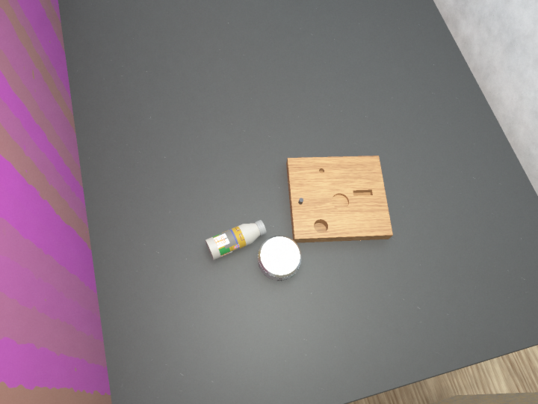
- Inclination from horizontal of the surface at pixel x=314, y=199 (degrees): 0 deg
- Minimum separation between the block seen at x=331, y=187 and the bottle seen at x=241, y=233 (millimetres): 55mm
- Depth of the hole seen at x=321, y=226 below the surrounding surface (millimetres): 21mm
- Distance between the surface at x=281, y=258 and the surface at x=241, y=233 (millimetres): 91mm
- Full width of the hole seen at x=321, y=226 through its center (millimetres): 29mm
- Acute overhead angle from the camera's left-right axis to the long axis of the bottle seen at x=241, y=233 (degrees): 26 deg
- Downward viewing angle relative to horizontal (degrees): 66 deg
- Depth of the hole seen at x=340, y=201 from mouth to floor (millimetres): 7mm
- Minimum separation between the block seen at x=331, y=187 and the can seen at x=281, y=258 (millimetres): 5mm
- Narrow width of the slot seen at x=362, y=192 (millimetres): 13mm
